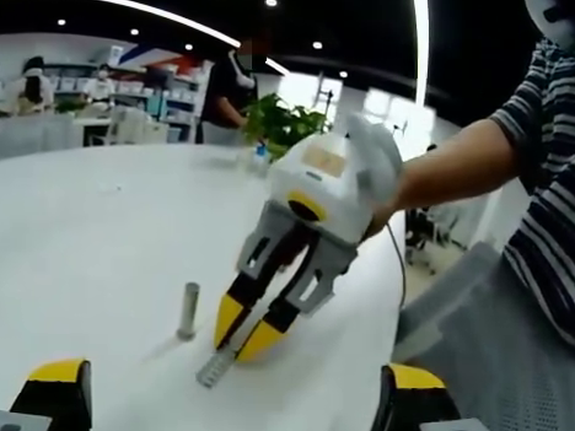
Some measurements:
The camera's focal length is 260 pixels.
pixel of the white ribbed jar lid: No white ribbed jar lid visible.
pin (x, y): (187, 311)
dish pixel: Can't see any dish.
